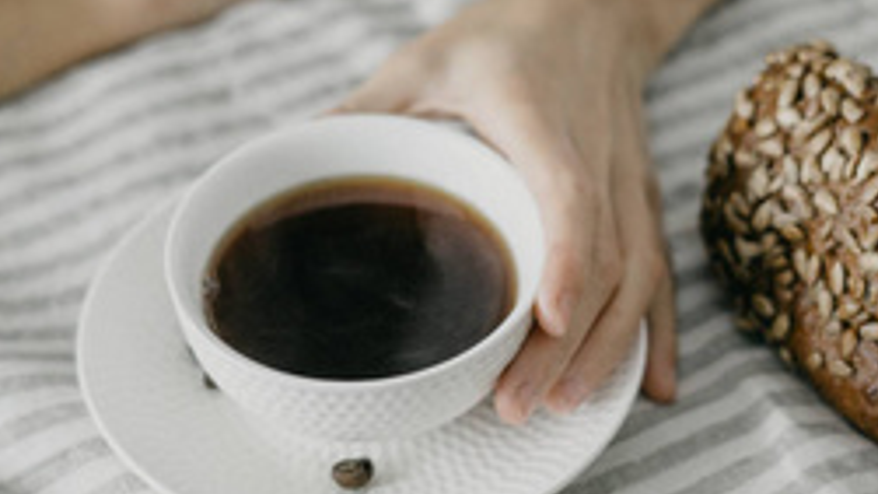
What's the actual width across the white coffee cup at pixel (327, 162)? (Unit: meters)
0.099 meters
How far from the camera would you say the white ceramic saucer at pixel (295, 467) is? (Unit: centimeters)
63.0 centimeters
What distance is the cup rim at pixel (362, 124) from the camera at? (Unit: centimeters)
65.9 centimeters
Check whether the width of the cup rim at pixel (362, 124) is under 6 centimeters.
no
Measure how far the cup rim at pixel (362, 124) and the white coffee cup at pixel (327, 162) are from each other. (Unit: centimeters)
1.4 centimeters
